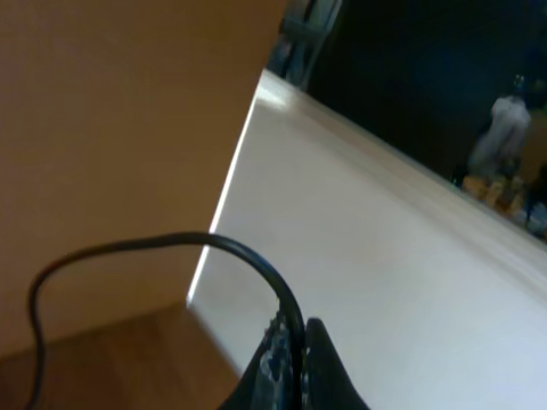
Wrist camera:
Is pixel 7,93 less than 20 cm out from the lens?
No
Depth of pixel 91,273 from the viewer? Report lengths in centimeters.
49.3 cm
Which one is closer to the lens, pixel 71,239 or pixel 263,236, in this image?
Pixel 71,239
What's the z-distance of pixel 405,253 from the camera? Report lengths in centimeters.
37.5 cm
